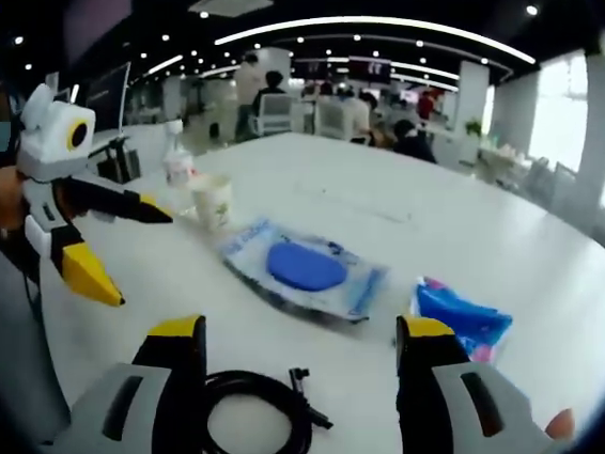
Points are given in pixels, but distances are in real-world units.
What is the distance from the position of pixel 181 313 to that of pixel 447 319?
0.296 m

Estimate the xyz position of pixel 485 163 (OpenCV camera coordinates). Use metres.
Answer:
(2.615, -0.866, 2.348)

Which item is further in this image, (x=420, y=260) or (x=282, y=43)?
(x=282, y=43)

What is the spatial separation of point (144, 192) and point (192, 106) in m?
5.455

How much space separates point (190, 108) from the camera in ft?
14.844

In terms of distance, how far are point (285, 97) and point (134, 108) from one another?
168.27 inches

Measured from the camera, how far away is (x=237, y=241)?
308 millimetres

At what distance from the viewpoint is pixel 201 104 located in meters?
4.569

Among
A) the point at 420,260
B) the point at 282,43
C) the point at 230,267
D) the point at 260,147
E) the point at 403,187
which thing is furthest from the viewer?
the point at 282,43

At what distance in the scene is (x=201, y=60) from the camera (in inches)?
159.11

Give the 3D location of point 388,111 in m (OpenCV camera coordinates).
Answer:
(1.130, -1.491, 2.526)

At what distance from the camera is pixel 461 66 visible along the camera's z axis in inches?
126.93

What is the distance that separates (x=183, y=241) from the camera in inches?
12.81

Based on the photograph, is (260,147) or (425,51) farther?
(425,51)

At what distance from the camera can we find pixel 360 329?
219 mm

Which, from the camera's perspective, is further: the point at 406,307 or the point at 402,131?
the point at 402,131

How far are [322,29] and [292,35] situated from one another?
2.653 ft

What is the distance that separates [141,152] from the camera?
154.1 centimetres

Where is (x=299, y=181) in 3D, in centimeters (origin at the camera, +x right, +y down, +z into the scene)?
(-0.6, -11.4, 55.3)

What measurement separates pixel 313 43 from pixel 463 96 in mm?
3785

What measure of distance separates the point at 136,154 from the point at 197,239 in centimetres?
183.6

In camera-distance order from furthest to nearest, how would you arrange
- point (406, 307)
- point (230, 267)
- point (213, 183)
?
1. point (213, 183)
2. point (230, 267)
3. point (406, 307)

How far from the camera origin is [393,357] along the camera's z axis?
187 millimetres
